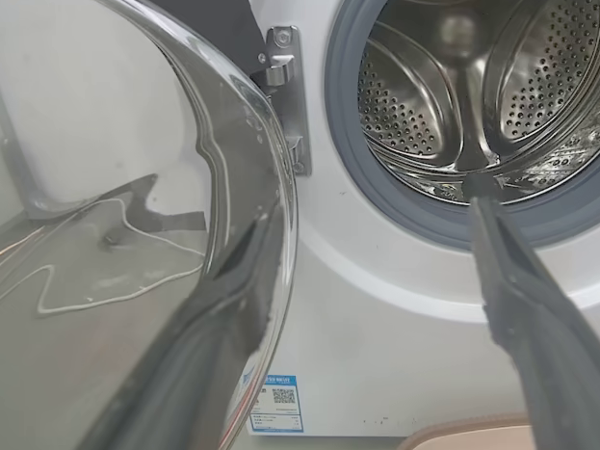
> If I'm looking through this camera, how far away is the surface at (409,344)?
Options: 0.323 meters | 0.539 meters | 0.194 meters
0.539 meters
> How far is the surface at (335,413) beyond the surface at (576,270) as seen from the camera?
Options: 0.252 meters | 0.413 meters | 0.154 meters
0.154 meters
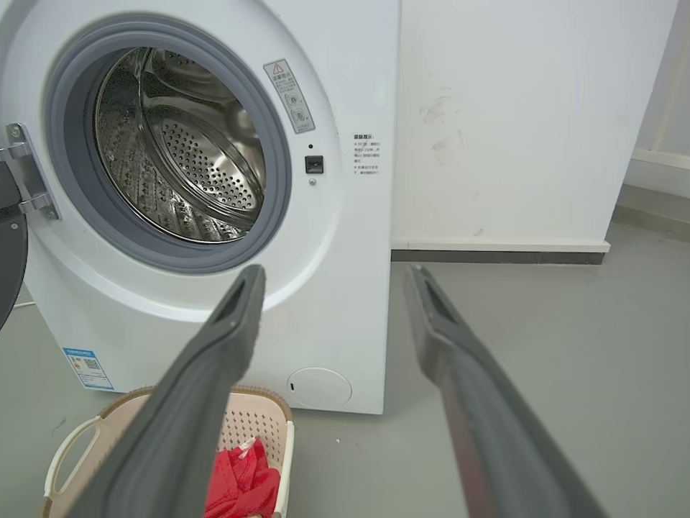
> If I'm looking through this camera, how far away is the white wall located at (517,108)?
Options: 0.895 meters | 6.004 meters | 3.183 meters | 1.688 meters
0.895 meters
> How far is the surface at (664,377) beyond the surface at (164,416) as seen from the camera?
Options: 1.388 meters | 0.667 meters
0.667 meters
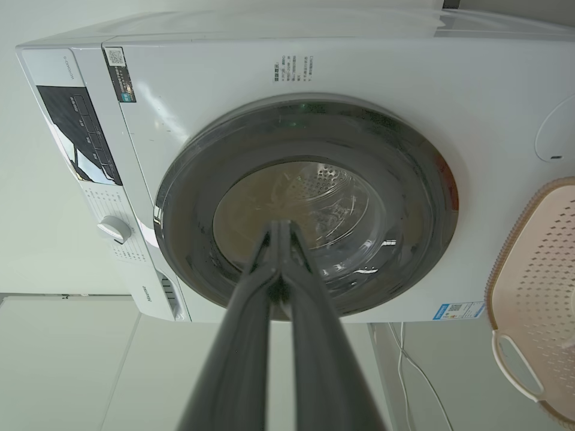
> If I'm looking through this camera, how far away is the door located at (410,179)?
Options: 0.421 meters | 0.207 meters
0.421 meters
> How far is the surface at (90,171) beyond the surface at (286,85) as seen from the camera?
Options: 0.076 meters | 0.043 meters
0.076 meters
